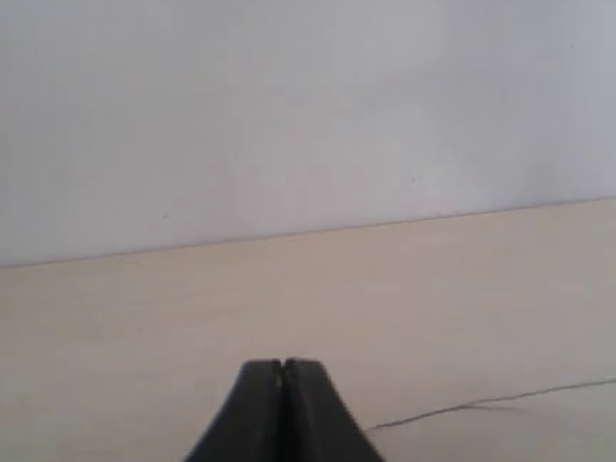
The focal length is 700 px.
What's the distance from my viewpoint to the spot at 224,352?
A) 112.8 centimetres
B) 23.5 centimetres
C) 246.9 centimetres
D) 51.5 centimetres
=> D
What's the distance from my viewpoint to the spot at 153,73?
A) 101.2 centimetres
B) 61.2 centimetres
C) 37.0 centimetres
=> B
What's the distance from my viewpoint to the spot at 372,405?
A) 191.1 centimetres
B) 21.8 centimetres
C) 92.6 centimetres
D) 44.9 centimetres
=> D
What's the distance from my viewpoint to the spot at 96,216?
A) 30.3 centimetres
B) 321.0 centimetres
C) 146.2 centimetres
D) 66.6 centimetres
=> D
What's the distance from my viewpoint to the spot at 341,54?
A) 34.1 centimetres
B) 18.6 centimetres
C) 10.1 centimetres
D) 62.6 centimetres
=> D
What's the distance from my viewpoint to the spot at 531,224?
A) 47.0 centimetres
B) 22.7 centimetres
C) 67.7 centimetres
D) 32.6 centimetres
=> C
